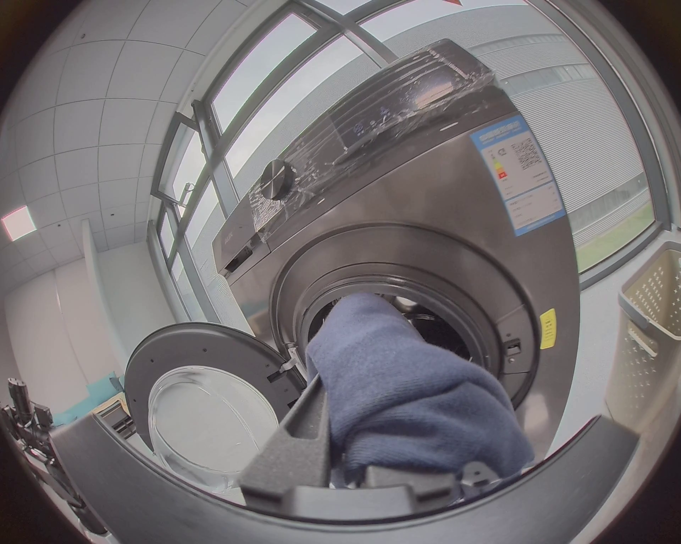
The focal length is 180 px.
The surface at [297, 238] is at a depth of 0.258 m.
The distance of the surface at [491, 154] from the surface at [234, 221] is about 0.399 m.
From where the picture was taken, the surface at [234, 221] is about 0.320 m away.
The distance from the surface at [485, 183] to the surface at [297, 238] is 0.237 m.
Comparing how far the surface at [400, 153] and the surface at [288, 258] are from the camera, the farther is the surface at [288, 258].
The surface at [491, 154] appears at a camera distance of 0.125 m.
